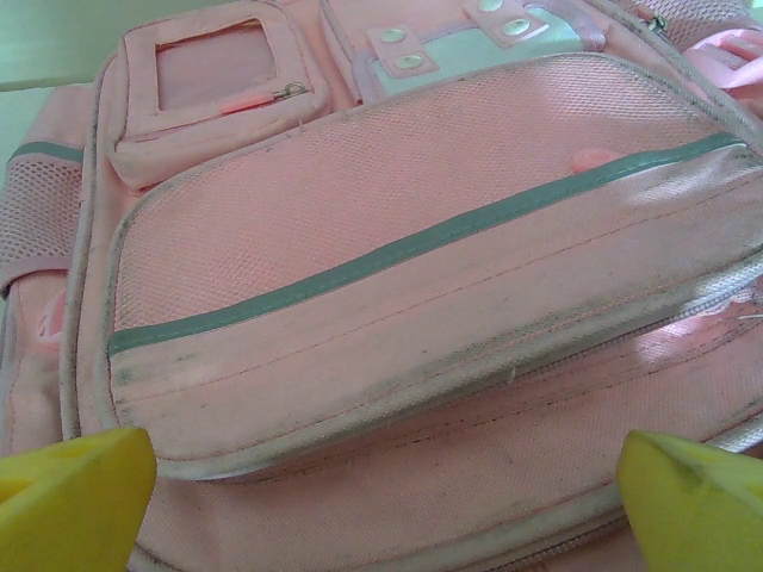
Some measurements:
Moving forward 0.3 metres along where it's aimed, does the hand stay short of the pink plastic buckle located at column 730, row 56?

No

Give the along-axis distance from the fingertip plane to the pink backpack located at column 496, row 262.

Around 59 millimetres to go.

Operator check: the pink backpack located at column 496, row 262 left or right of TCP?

That's right.

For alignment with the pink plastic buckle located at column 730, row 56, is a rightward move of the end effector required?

Yes

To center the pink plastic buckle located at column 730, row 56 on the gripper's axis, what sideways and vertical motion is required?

Move the gripper 150 millimetres right and 72 millimetres up.

